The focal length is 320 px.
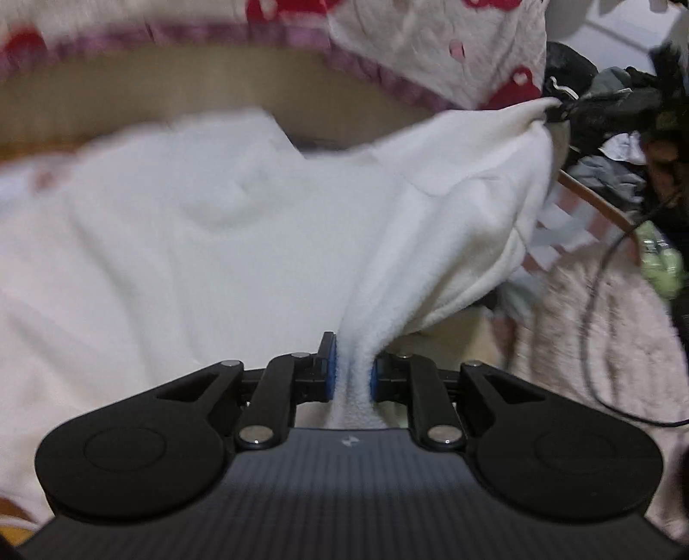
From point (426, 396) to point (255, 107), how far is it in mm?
595

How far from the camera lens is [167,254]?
29.0 centimetres

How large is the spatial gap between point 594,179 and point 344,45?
2.382 feet

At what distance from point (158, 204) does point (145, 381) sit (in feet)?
0.735

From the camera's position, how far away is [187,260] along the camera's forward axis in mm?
295

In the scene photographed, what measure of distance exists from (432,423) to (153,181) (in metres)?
0.431

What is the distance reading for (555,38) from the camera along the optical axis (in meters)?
0.815

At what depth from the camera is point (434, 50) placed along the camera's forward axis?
1.713ft

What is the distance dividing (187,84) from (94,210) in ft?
0.972

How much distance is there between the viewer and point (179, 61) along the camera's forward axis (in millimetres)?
407

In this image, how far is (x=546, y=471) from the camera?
44mm

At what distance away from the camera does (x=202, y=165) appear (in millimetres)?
415

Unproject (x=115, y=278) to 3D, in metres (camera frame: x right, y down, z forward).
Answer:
(-0.223, 0.009, 0.250)

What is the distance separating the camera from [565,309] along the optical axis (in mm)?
298

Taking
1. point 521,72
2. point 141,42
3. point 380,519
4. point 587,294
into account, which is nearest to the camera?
point 380,519

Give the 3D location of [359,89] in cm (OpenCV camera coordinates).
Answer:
(2.2, -35.5, 57.0)

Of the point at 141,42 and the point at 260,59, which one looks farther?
the point at 260,59

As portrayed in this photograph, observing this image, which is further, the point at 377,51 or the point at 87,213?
the point at 377,51

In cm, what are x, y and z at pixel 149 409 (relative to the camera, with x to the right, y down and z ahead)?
(-4.8, 3.4, 6.2)

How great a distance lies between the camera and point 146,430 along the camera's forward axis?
0.054 meters

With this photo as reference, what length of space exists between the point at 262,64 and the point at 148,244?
0.386 meters

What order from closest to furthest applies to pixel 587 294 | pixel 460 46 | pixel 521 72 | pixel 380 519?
pixel 380 519, pixel 587 294, pixel 460 46, pixel 521 72
